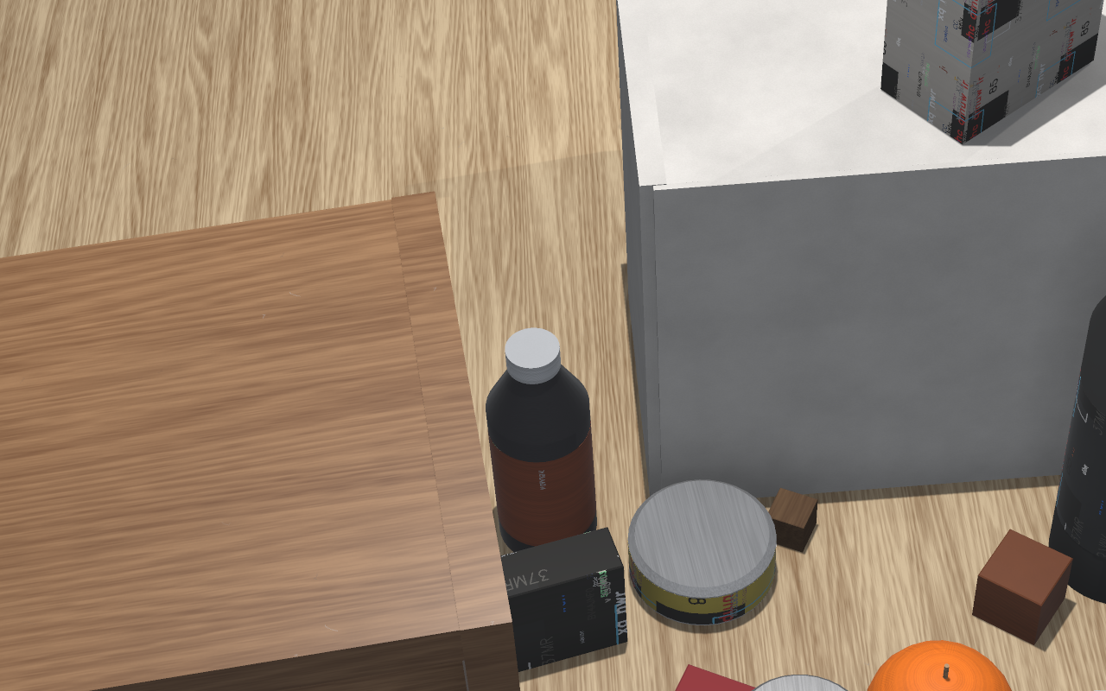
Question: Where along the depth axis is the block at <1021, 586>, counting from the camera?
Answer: Roughly 118.5 centimetres from the viewpoint.

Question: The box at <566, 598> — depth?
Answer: It's 117.4 centimetres away.

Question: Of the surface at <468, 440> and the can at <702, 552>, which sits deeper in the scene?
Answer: The more distant is the can at <702, 552>.

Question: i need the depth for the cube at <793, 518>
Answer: The cube at <793, 518> sits about 124.5 centimetres away.

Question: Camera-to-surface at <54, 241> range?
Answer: Roughly 147.2 centimetres.

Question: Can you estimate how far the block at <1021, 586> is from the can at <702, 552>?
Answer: Close to 17.8 centimetres.

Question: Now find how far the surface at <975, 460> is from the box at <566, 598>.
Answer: About 27.2 centimetres, straight-line.

